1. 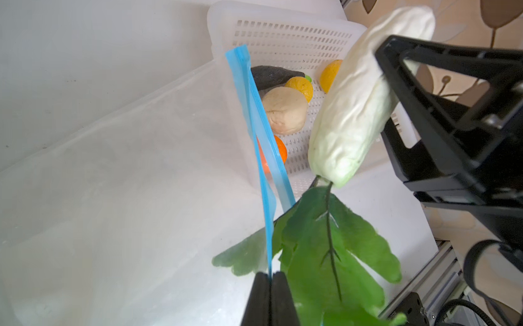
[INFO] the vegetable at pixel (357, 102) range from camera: 122 mm.
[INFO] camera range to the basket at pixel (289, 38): 359 mm.
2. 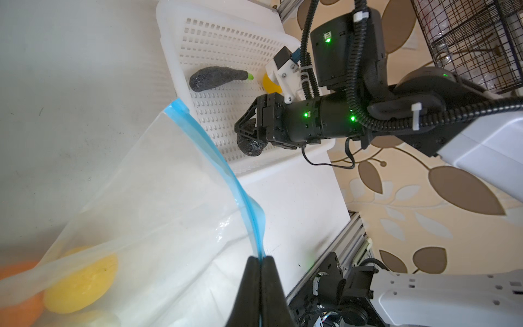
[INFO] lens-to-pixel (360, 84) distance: 192 mm.
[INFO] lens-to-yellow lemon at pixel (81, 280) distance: 174 mm.
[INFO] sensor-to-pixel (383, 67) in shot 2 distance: 195 mm.
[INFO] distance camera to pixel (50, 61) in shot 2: 240 mm.
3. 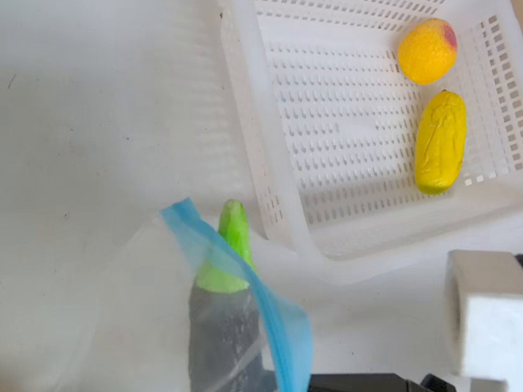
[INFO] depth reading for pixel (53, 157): 298 mm.
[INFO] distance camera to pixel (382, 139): 451 mm.
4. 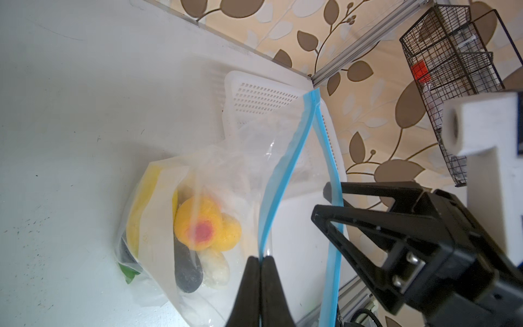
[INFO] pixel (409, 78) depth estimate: 564 mm.
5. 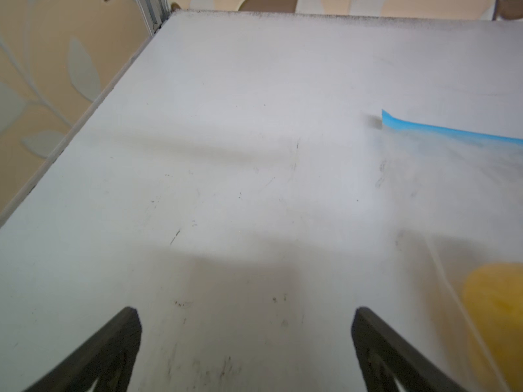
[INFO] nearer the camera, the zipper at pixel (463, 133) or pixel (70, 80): The zipper at pixel (463, 133).
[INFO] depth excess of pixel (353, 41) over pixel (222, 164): 95 mm.
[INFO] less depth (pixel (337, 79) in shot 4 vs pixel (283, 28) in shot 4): Pixel (283, 28) in shot 4.
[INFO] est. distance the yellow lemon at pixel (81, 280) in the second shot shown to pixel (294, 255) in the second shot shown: 359 mm.
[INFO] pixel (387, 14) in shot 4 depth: 588 mm.
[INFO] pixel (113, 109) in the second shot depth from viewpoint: 270 mm.
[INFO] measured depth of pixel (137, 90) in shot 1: 307 mm.
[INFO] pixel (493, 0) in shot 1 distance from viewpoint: 394 mm.
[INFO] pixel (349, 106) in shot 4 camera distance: 709 mm.
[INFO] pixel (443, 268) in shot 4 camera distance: 105 mm.
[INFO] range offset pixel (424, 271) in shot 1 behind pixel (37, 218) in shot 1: 223 mm.
